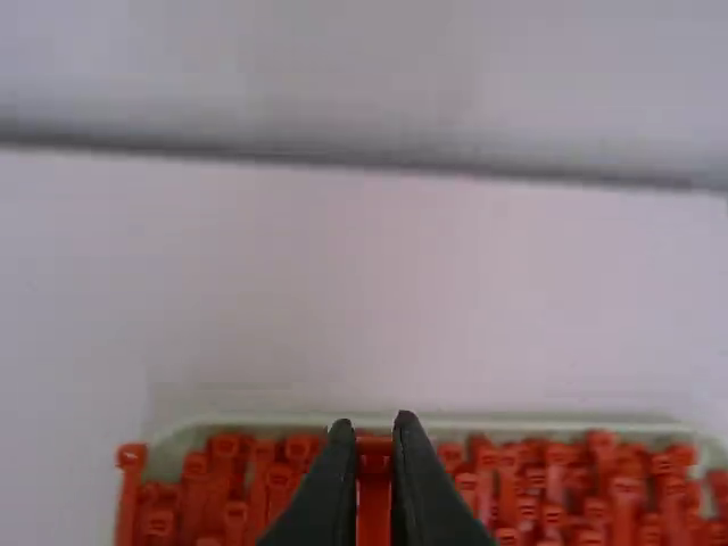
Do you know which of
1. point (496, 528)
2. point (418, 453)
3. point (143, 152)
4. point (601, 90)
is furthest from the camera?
point (143, 152)

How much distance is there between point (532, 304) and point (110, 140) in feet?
0.739

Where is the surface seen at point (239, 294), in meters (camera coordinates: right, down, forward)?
(-0.061, 0.008, 0.200)

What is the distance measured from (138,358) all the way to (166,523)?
66 mm

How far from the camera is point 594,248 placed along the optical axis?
8.94 inches

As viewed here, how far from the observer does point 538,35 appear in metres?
0.169

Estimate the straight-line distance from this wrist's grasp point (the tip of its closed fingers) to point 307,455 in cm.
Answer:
8.9

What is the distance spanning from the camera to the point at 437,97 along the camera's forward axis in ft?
0.661

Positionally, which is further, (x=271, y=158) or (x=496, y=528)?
(x=271, y=158)

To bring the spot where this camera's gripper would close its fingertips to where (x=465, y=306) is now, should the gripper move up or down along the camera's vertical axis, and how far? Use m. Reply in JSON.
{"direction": "up", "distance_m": 0.021}

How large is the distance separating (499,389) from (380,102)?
0.469 feet

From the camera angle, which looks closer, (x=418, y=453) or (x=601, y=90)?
(x=418, y=453)

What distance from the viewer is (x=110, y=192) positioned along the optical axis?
20.6cm

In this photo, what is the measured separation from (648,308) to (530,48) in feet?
0.456

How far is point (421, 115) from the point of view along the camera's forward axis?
0.700ft

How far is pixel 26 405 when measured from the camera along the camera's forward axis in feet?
0.582

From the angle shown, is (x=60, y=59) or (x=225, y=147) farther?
(x=225, y=147)

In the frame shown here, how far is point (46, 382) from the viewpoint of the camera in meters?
0.180

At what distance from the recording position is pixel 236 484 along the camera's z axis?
172 mm

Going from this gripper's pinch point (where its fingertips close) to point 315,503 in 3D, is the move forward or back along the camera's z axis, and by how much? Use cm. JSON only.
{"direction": "back", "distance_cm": 3.4}

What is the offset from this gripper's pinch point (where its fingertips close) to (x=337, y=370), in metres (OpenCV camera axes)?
(-0.017, 0.007, 0.101)

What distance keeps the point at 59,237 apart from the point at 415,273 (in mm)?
163

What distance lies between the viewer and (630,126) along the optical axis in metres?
0.219

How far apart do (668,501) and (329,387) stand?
0.494ft

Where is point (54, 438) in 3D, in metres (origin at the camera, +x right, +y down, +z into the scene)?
(-0.128, 0.064, 0.175)

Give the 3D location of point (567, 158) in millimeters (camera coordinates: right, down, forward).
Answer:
(106, -65, 243)

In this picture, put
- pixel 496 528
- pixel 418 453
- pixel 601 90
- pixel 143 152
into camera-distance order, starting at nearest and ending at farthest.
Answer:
1. pixel 418 453
2. pixel 496 528
3. pixel 601 90
4. pixel 143 152
